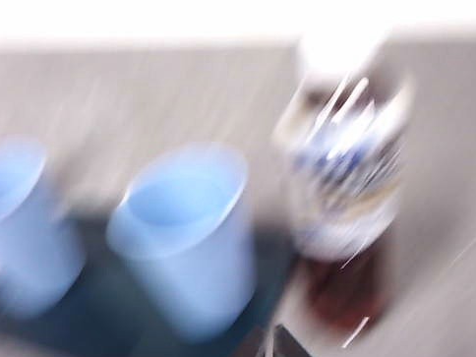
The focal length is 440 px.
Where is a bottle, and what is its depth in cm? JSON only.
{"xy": [338, 133], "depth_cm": 21.0}
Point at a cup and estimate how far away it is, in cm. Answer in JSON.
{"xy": [178, 228], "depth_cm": 34.5}
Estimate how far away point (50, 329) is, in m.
0.37
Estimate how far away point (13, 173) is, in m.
0.36
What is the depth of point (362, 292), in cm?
29.3
